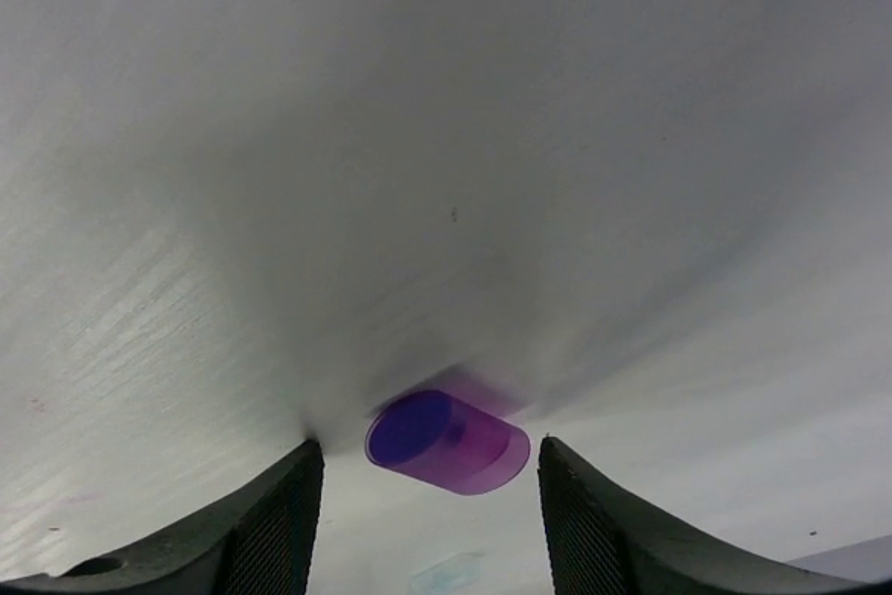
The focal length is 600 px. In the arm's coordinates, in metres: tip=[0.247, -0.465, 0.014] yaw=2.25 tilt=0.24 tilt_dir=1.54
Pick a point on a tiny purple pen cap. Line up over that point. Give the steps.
Tiny purple pen cap: pixel (428, 437)
Where the gripper would land: (425, 442)
Error right in the picture: about 0.000 m
Error up in the picture: about 0.019 m
Picture right, in the arm's axes = (cos(yaw), sin(yaw)) = (cos(2.25), sin(2.25)) = (-0.628, 0.778)
Picture up, in the arm's axes = (-sin(yaw), cos(yaw)) = (-0.778, -0.628)
Move = error right * picture right + error up * picture up = 0.000 * (-0.628, 0.778) + 0.019 * (-0.778, -0.628) = (-0.015, -0.012) m
Goal = tip + move = (0.247, -0.465) + (-0.015, -0.012) = (0.232, -0.477) m
Length of the move = sqrt((-0.015)^2 + (-0.012)^2) = 0.019 m
Lined up to begin with (within 0.02 m)? 0.019 < 0.02, so yes
